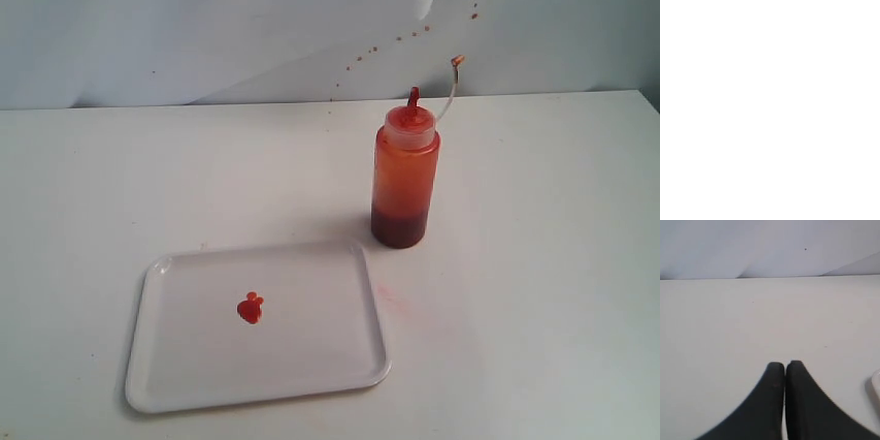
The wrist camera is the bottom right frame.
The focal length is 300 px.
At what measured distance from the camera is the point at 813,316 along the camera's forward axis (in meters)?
0.542

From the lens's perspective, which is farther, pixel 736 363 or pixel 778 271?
pixel 778 271

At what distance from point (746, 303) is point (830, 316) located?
0.166m

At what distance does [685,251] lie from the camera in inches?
25.14

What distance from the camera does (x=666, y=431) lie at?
0.352 metres

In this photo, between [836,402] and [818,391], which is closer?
[818,391]

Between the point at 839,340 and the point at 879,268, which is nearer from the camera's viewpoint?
the point at 839,340

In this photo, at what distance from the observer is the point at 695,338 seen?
1.642 feet

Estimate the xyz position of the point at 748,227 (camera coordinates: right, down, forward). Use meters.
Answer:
(-0.043, -0.209, 0.609)

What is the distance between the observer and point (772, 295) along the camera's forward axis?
618mm

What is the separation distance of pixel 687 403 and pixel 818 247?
42.7 cm

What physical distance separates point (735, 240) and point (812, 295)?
0.646 ft

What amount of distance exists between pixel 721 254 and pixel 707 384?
0.334 meters

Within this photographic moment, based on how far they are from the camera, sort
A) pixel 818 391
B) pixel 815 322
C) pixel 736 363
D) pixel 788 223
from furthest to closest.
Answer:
pixel 788 223 > pixel 815 322 > pixel 736 363 > pixel 818 391

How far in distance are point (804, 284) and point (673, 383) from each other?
14.03 inches

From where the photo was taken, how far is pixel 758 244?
635 mm

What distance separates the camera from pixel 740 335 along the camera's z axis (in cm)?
50.0

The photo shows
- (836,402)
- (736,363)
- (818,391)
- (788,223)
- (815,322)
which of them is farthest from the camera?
(788,223)

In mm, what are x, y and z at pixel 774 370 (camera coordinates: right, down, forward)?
(2, 16, 121)

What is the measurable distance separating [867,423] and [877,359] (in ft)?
0.392

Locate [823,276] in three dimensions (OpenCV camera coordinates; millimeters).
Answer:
(123, -125, 690)

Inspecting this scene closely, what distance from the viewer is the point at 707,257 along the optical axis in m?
0.649

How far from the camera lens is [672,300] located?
61.1 centimetres
